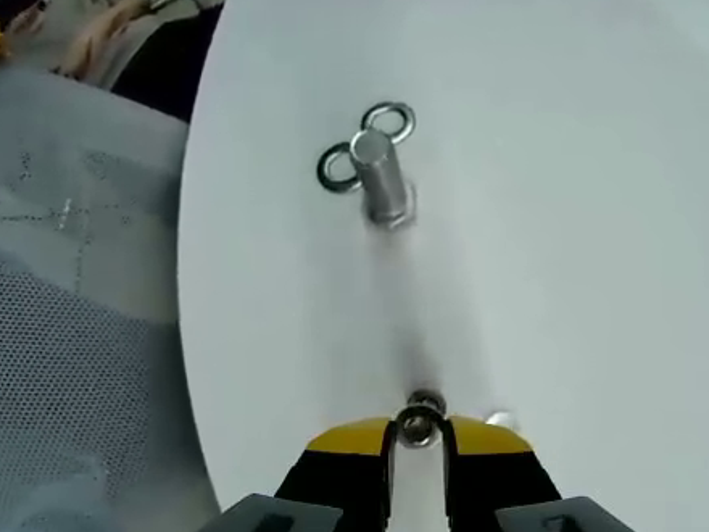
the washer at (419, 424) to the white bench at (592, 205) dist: 6 inches
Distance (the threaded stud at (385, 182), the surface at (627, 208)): 6 inches
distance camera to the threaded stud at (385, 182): 6 inches
